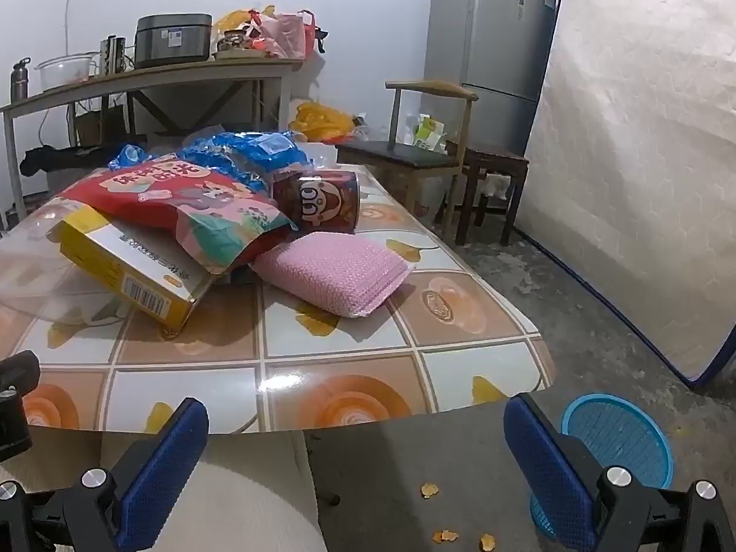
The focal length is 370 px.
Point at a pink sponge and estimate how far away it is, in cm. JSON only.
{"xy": [339, 273], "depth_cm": 26.0}
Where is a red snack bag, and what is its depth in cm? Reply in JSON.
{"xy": [224, 222], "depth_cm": 22.7}
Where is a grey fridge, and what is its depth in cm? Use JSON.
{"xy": [491, 26], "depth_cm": 150.7}
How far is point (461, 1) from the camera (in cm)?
151.8
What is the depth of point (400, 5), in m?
1.856
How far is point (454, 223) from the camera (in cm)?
177.3
